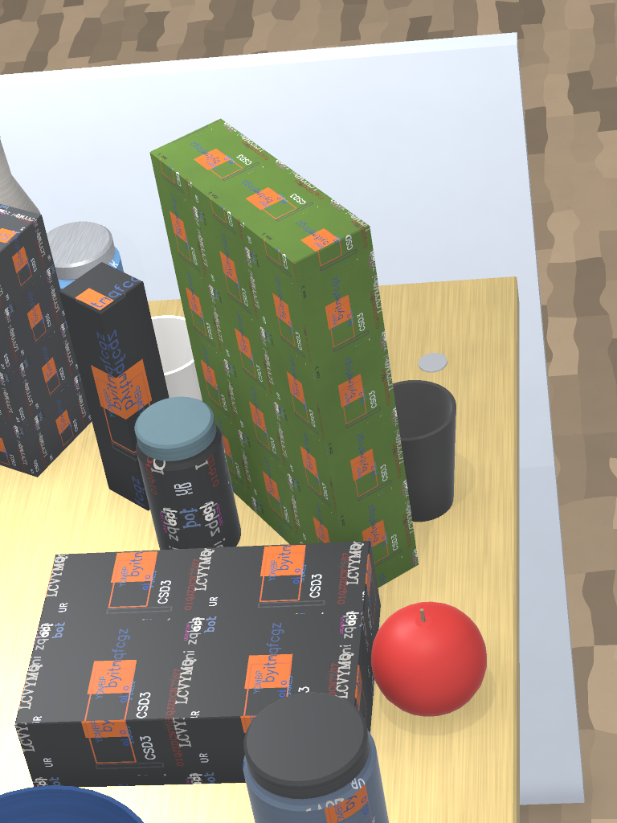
What's the distance between the coin at pixel [432, 362] and the cup at pixel [427, 445]? A rough figure will do.
=> 0.2 m
How far is the jar at pixel [312, 763] from the box at pixel [189, 657]? A rough figure will do.
=> 0.2 m
Depth reading at the spot at [455, 317]? A rough figure will do.
=> 1.8 m
